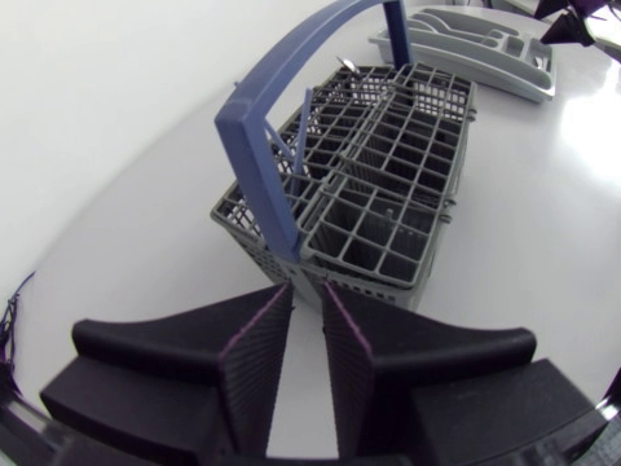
The camera's distance to pixel (x=273, y=87) is greater than its distance to pixel (x=349, y=317) by 3 cm.
The estimated depth of pixel (x=144, y=216) from the camera is 42 cm.
Of pixel (x=150, y=29) and pixel (x=247, y=199), the one with the larger depth is pixel (x=150, y=29).
In the real scene, pixel (x=330, y=84) and pixel (x=144, y=216) are separated by 35 cm, point to point.
